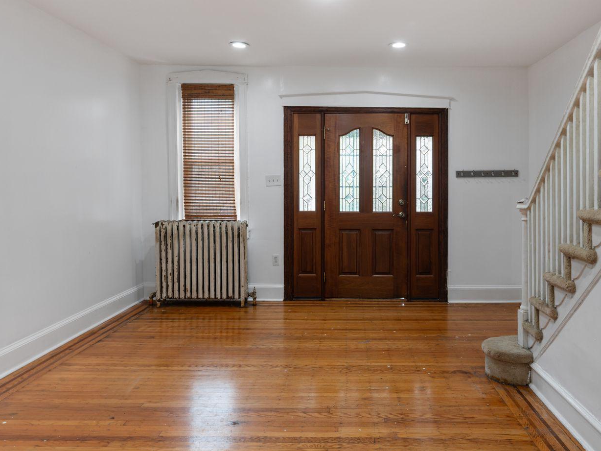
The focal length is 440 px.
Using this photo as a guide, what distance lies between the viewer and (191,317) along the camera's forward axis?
4.65m

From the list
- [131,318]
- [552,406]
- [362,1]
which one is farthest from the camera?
[131,318]

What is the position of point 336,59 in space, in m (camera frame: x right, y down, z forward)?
(0.40, -1.81, 4.61)

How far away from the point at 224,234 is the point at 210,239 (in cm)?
16

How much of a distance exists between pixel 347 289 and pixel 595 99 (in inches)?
141

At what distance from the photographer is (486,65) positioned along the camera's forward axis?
183 inches

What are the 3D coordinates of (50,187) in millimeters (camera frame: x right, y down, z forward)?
(-1926, -310, 3616)

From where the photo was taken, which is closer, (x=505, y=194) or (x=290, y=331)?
(x=290, y=331)

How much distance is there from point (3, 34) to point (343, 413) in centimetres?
331

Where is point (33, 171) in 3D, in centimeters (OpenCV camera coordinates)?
(-195, -42, 342)

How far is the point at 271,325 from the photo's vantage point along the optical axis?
4279 mm

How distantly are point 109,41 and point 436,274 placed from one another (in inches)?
164

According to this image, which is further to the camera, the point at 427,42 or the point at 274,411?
the point at 427,42

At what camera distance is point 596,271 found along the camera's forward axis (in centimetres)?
202

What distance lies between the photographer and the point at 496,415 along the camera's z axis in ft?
8.24

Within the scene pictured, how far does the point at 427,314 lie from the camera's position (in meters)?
4.56

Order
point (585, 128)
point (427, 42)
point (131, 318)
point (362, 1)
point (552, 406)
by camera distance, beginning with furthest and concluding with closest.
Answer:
point (131, 318)
point (427, 42)
point (362, 1)
point (552, 406)
point (585, 128)

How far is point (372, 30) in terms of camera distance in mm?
3612

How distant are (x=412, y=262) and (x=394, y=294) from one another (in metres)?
0.43

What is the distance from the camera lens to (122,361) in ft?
11.5

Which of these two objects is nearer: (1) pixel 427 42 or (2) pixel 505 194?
(1) pixel 427 42

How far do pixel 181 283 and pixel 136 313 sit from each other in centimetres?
51

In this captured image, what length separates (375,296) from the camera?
5.14 metres
